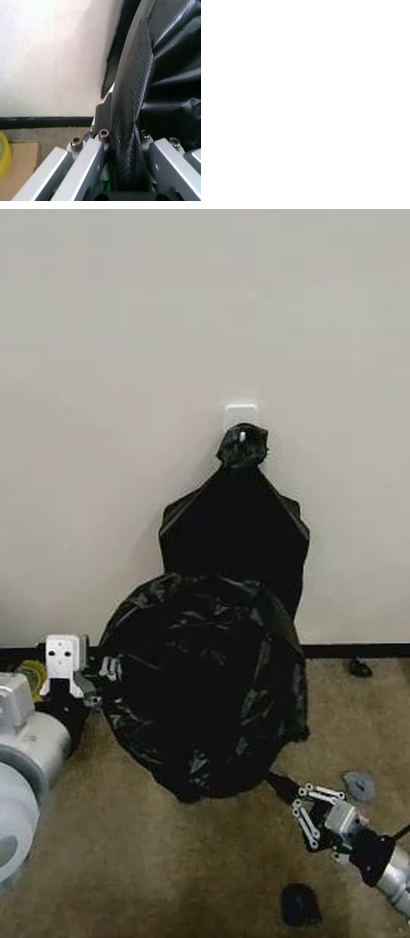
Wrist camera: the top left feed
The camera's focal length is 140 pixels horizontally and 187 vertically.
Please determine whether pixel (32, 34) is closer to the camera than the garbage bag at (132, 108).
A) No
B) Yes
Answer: A
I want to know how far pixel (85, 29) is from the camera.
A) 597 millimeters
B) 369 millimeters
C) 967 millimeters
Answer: B
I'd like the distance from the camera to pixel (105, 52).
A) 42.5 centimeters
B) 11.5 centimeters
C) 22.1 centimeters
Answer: A
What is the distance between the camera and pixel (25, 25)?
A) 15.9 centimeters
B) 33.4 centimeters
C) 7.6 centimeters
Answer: B
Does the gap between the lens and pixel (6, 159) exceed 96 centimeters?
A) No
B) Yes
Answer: A
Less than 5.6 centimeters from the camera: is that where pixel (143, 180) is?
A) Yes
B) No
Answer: B
